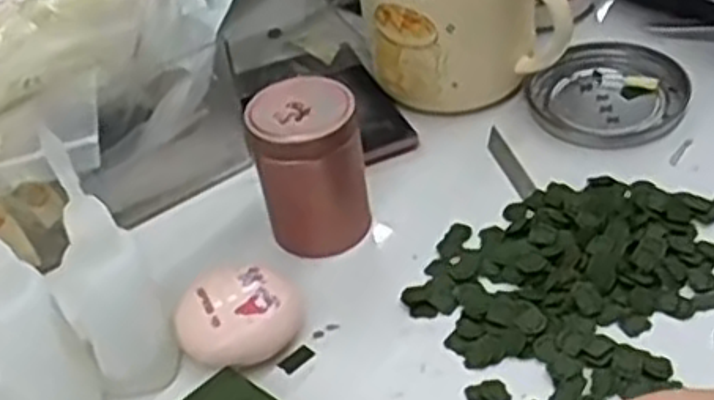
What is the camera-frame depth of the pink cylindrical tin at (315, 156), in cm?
40.4
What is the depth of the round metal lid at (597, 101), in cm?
48.0
